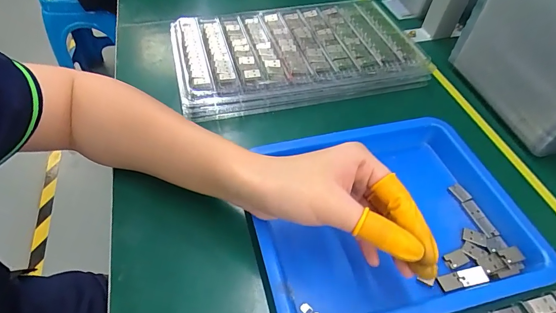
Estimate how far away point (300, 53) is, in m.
0.417
